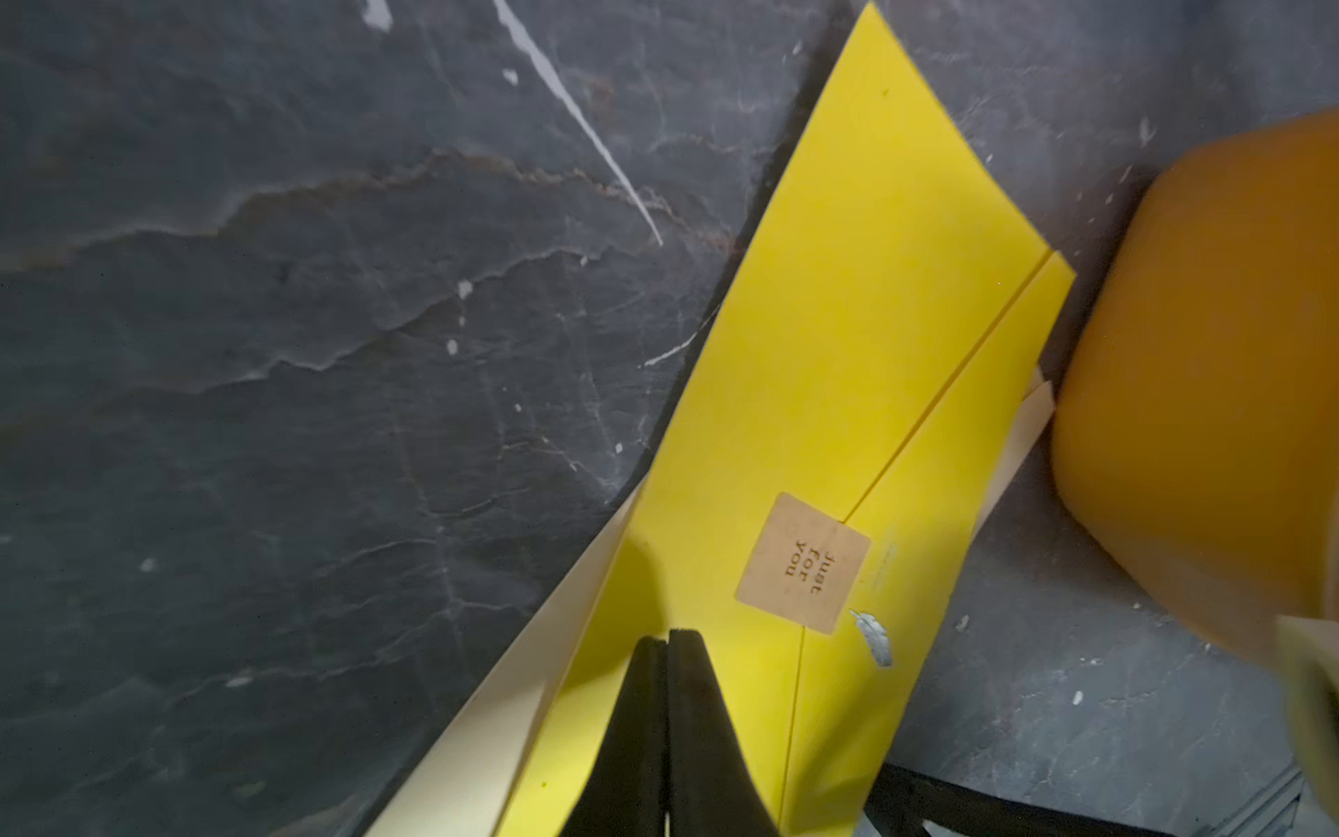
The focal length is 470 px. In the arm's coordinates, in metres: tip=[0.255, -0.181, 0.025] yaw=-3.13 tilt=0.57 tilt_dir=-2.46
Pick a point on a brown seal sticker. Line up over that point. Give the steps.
Brown seal sticker: pixel (806, 559)
Where the gripper would land: (643, 631)
Error right in the picture ≈ 0.046 m
Error up in the picture ≈ 0.007 m
Picture right, in the arm's axes = (cos(yaw), sin(yaw)) = (cos(-3.13), sin(-3.13)) = (-1.000, -0.012)
Picture up, in the arm's axes = (-sin(yaw), cos(yaw)) = (0.012, -1.000)
Move = error right · picture right + error up · picture up = 0.046 · (-1.000, -0.012) + 0.007 · (0.012, -1.000) = (-0.046, -0.008) m
Target = tip + move = (0.255, -0.181) + (-0.046, -0.008) = (0.209, -0.189) m
Length of the move = √((-0.046)² + (-0.008)²) = 0.047 m
Lined up before moving (within 0.02 m)? 0.047 ≥ 0.02, so no
